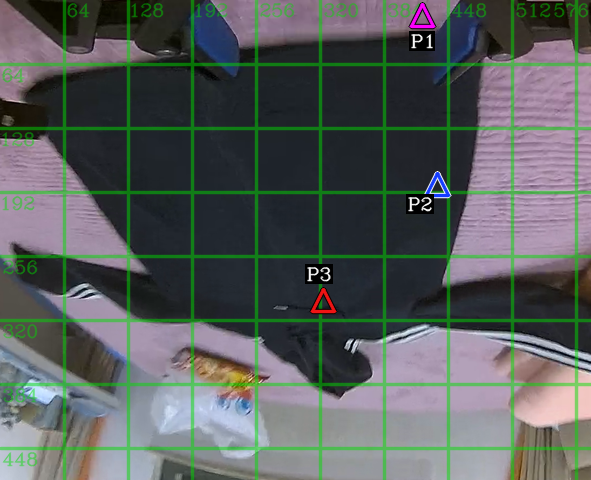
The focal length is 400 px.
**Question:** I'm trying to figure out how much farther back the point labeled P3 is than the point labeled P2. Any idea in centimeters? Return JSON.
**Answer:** {"answer_cm": 28.2}

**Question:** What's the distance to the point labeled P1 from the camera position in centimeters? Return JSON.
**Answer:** {"answer_cm": 26.8}

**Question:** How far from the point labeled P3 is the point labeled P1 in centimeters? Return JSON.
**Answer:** {"answer_cm": 51.3}

